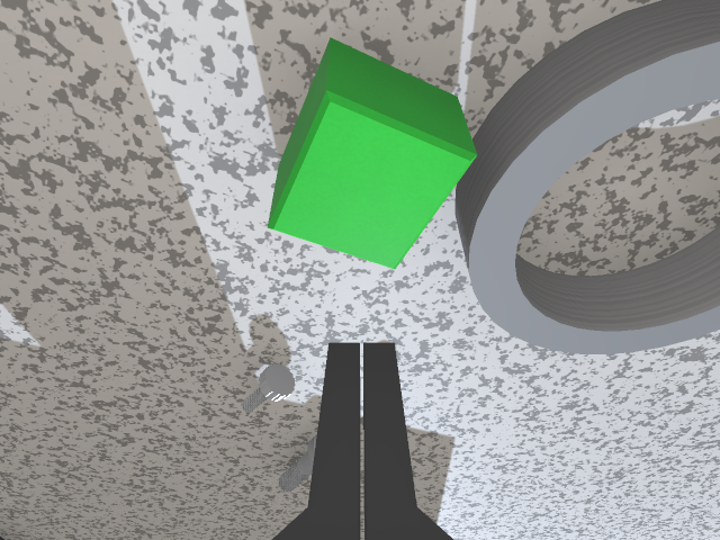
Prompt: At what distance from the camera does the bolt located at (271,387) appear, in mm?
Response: Estimated at 195 mm.

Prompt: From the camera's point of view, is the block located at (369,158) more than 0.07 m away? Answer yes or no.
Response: Yes

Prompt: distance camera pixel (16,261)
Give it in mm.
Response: I'd say 162 mm.

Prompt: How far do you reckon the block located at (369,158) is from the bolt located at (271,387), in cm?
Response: The distance is about 12.1 cm.

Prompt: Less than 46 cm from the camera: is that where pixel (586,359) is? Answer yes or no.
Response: Yes

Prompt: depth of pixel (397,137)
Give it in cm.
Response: It's 9.9 cm away.

